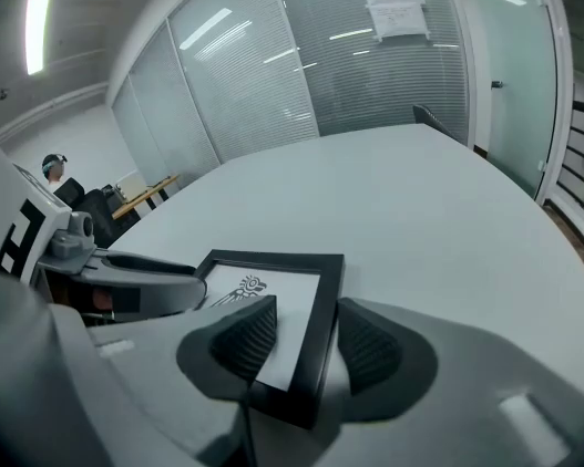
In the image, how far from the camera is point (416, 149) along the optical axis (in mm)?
293

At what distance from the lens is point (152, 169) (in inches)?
85.24

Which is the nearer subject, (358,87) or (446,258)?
(446,258)

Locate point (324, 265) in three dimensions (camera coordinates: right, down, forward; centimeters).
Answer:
(2.5, 2.5, 13.1)

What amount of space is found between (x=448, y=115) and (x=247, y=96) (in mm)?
1488

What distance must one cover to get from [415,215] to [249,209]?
259 mm

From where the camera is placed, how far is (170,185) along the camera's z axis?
7.342 feet

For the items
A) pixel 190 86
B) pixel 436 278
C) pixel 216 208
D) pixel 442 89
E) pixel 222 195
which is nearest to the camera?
pixel 436 278

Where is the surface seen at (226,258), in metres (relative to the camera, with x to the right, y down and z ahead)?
(-0.072, 0.028, 0.182)

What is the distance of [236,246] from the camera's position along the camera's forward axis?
0.23 metres

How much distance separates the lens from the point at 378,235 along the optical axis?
164 millimetres

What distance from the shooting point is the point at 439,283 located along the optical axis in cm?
10.3

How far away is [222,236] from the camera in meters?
0.26

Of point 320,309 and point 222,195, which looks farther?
point 222,195

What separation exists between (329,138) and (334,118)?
623 millimetres

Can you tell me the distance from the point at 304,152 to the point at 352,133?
231 millimetres

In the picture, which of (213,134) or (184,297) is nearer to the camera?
(184,297)

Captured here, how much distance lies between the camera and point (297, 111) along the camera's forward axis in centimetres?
103.5

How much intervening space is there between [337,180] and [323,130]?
104.5 centimetres

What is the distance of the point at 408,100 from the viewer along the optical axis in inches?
28.90

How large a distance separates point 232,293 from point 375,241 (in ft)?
0.48

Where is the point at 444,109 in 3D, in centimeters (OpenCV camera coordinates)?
(99.5, -79.4, 66.1)

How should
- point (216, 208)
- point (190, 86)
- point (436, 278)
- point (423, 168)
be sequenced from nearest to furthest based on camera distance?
point (436, 278)
point (423, 168)
point (216, 208)
point (190, 86)
